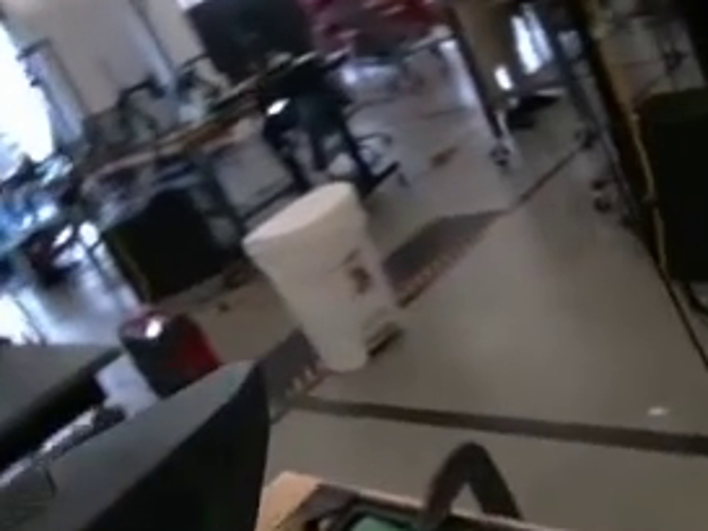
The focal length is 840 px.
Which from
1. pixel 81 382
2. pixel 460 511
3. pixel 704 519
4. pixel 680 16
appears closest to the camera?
pixel 460 511

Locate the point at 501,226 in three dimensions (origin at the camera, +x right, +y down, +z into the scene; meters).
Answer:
(0.712, -0.186, 3.965)

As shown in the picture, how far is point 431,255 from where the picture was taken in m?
4.05

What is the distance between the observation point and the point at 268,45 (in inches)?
195.72

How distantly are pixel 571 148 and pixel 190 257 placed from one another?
2308 millimetres

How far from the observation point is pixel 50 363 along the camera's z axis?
127.1cm

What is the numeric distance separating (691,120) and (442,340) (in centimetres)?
125.6

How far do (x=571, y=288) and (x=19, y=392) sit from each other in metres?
2.27

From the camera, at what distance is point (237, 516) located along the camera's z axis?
0.322ft

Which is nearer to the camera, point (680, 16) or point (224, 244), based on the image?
point (680, 16)

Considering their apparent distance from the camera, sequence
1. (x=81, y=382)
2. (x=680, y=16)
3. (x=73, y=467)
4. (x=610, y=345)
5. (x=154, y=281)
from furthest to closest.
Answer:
(x=154, y=281)
(x=680, y=16)
(x=610, y=345)
(x=81, y=382)
(x=73, y=467)

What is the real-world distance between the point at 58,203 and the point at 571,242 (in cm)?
327.5

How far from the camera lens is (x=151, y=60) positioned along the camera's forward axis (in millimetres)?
5487

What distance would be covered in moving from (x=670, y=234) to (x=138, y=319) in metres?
2.25

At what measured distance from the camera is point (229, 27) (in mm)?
4917

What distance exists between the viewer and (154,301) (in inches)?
197.46

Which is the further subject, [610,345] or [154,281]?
[154,281]

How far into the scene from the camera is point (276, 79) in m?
4.94

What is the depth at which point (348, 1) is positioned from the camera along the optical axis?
521.5cm

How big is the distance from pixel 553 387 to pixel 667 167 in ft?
2.55

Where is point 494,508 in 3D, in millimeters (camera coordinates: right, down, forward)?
(128, 220, 753)

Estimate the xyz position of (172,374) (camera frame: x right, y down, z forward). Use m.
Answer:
(-0.715, 0.436, 3.496)

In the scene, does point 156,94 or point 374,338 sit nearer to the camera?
point 374,338
